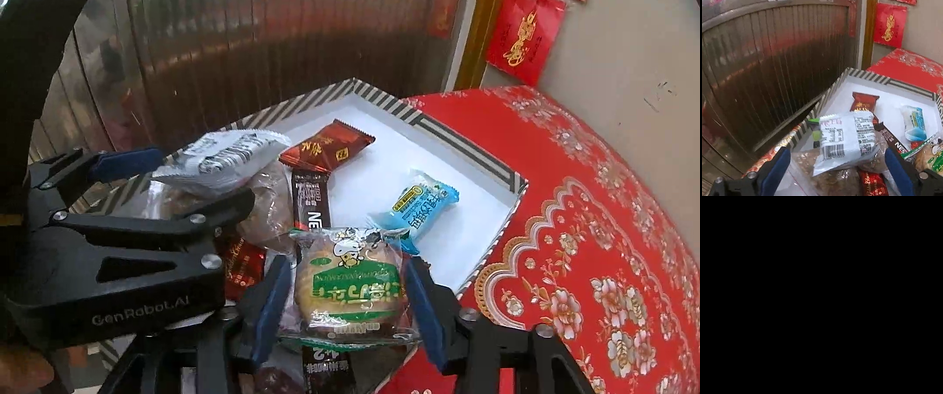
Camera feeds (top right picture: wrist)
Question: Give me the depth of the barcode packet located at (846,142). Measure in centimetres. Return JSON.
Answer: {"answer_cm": 10.5}

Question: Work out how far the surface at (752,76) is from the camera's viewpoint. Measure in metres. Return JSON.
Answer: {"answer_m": 0.326}

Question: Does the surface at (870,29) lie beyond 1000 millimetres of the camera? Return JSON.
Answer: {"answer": false}

